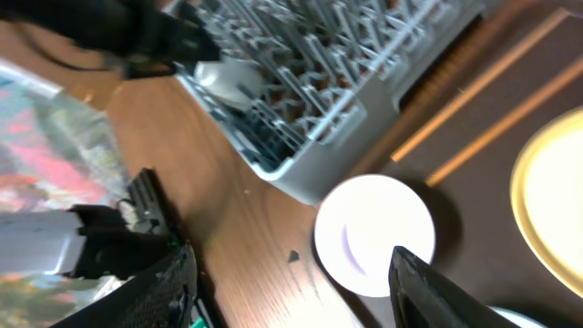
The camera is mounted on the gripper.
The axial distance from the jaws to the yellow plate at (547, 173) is 18 centimetres.
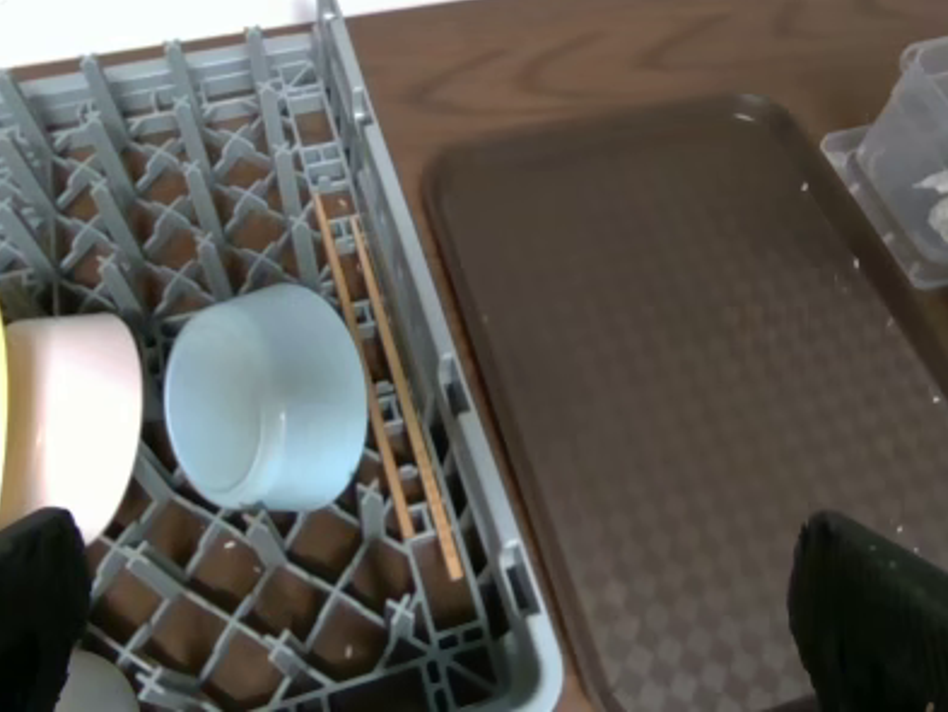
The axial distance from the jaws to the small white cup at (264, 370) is 24 centimetres.
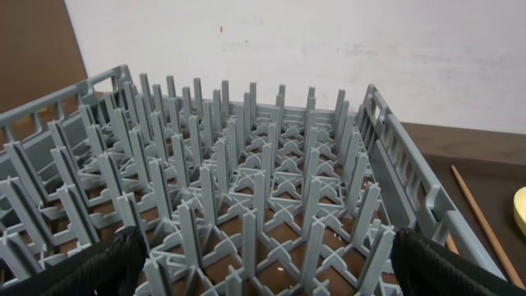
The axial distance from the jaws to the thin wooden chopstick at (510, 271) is 12 centimetres.
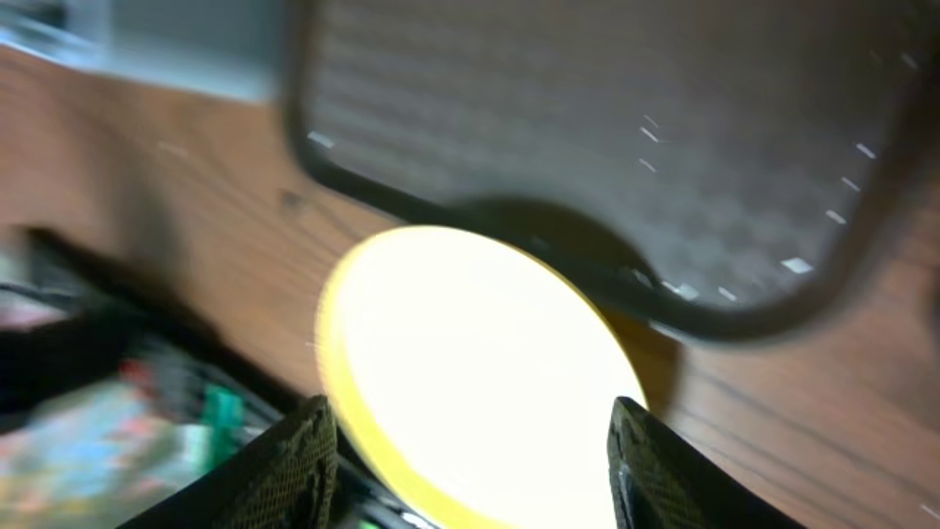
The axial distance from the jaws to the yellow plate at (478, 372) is 14 centimetres.
